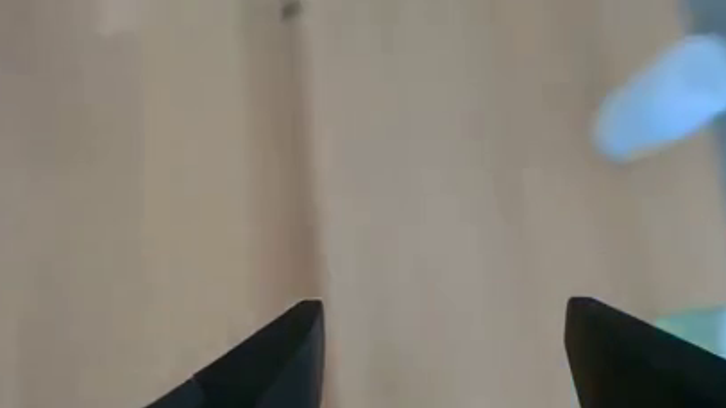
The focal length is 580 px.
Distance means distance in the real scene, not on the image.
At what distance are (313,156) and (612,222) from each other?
0.14 m

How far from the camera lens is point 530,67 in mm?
273

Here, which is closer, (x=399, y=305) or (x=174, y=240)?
(x=399, y=305)

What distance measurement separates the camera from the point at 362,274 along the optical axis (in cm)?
24.0

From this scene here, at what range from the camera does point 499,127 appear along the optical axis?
0.862 ft

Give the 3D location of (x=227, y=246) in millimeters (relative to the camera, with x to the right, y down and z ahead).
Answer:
(-88, 28, 386)

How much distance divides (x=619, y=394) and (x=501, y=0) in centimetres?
23.5

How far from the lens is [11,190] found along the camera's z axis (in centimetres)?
38.4

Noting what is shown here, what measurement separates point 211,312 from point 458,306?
0.635ft

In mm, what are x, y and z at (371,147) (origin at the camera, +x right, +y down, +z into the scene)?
(4, -24, 254)

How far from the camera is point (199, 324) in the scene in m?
0.37

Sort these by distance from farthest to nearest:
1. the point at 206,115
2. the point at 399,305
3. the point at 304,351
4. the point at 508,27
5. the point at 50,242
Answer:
the point at 206,115, the point at 50,242, the point at 508,27, the point at 399,305, the point at 304,351

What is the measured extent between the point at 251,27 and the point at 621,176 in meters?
0.28

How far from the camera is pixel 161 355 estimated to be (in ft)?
1.20

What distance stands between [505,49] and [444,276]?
0.11 meters

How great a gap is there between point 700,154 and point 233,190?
0.921ft

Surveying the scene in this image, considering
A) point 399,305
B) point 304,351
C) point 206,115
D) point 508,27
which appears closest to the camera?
point 304,351

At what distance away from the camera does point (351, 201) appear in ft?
0.81

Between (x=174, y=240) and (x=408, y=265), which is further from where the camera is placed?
(x=174, y=240)

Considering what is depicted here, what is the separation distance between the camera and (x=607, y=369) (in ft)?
0.29

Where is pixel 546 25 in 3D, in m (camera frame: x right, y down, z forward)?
(0.090, -0.087, 0.279)

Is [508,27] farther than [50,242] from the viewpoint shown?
No

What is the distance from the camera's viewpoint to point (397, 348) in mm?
233
